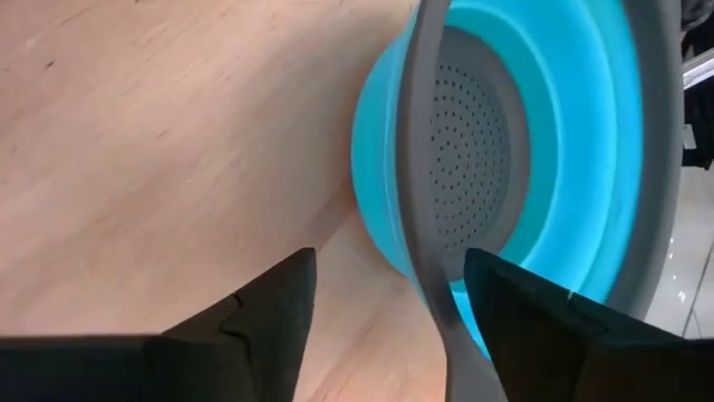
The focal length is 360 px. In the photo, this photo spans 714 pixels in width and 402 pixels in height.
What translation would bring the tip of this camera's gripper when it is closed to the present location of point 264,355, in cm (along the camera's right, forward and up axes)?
(-2.8, -4.3, -0.9)

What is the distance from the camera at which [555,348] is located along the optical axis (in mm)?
66

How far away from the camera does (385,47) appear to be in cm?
18.1

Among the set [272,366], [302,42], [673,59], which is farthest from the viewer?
[673,59]

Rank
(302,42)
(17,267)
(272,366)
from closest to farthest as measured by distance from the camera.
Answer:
1. (272,366)
2. (17,267)
3. (302,42)

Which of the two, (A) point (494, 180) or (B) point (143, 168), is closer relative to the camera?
(B) point (143, 168)

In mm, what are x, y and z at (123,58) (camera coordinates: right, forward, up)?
(-80, 121, 49)

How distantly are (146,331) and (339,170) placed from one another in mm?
102

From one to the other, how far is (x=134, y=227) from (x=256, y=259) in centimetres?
4.7

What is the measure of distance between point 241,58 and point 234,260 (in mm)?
81

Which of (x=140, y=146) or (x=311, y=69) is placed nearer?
(x=140, y=146)

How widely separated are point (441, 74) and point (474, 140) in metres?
0.045

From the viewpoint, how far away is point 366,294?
18.8 centimetres

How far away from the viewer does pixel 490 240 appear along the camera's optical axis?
228mm

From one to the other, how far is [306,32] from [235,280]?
110mm

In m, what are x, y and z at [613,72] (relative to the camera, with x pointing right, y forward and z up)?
(0.137, 0.194, 0.072)

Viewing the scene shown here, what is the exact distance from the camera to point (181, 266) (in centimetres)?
13.7

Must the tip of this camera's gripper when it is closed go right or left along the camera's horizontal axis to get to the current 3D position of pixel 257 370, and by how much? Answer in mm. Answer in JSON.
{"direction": "left", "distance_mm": 28}

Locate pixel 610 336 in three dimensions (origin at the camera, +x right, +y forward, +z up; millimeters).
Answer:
(41, 58, -21)

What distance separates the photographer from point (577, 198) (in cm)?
21.6

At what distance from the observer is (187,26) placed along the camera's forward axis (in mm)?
131

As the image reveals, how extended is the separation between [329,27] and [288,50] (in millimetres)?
25

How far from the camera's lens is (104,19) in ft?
0.385

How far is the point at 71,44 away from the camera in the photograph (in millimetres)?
113

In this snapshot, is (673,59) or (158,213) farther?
(673,59)

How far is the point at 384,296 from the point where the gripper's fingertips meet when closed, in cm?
9.0

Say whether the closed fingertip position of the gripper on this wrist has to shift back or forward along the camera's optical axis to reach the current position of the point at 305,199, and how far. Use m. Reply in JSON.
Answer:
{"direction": "forward", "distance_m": 0.054}
